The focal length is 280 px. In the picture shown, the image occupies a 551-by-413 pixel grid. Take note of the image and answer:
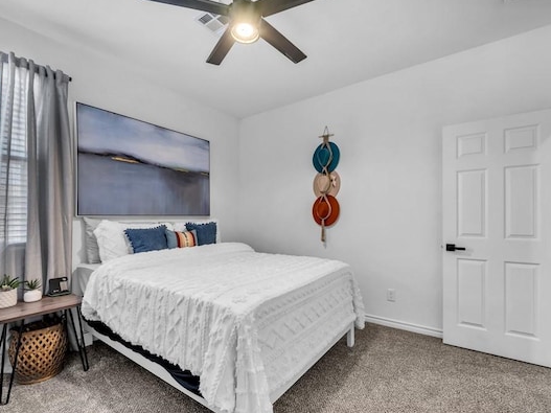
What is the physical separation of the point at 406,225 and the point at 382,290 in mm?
760

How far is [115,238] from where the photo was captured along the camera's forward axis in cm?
259

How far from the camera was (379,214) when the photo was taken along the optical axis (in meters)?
3.15

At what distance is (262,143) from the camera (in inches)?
166

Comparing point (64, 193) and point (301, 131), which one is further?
point (301, 131)

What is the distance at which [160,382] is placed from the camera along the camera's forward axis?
201 cm

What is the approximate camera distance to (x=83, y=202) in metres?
2.64

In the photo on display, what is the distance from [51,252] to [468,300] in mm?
3571

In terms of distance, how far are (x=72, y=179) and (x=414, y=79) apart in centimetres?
345

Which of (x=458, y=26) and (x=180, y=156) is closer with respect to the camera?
(x=458, y=26)

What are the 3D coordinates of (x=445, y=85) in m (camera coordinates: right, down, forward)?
(1.67, -1.19, 2.81)

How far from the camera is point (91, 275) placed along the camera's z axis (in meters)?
2.31

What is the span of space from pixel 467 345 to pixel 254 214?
9.53 ft

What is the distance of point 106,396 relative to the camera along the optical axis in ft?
6.10

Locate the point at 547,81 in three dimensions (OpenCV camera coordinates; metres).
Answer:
(2.25, -1.04, 2.37)

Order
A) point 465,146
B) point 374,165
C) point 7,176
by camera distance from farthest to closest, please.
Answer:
point 374,165
point 465,146
point 7,176

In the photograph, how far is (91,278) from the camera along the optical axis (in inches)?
89.6

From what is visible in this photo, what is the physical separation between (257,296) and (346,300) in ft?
3.75

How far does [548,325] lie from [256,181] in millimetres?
3426

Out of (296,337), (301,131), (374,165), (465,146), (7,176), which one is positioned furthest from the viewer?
(301,131)

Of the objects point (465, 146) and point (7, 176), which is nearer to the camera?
point (7, 176)

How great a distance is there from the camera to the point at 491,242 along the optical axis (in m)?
2.43

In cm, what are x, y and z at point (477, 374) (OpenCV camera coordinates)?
(150, 125, 209)
